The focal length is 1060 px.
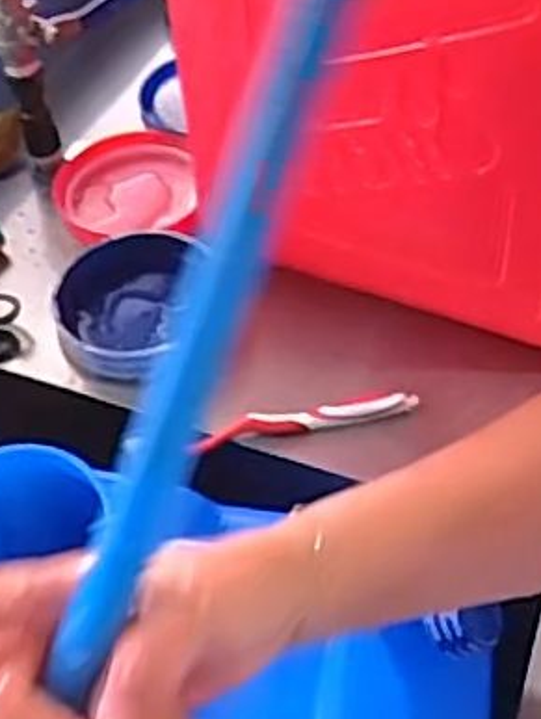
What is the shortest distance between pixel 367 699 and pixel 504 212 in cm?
27.8

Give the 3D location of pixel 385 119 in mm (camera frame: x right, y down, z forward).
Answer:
(67, -139, 596)

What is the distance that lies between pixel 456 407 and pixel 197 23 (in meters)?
0.299

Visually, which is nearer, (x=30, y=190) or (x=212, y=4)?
(x=212, y=4)

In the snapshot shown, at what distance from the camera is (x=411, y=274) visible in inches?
27.23

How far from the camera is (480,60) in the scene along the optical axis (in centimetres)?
54.2

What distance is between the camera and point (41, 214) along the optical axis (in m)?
0.886

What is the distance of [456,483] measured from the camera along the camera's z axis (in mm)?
432

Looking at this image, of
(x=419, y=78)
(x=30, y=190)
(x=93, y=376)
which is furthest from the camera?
(x=30, y=190)

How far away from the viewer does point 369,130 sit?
1.996 feet

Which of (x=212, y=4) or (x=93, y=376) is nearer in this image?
(x=212, y=4)

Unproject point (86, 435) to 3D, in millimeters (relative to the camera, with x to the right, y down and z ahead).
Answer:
(-121, 48, 726)

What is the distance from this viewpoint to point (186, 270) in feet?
2.569

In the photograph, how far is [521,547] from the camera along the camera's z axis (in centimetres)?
43.6

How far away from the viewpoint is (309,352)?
2.392 ft

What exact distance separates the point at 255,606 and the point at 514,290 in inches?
12.94

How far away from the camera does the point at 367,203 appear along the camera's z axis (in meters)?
0.653

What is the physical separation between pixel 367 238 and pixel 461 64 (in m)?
0.159

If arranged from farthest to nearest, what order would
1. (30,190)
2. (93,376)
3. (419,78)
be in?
(30,190), (93,376), (419,78)

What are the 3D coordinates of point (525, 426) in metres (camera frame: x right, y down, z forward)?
(0.106, 0.027, 0.441)

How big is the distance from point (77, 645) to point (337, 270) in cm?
39.4

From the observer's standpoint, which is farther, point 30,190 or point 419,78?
point 30,190
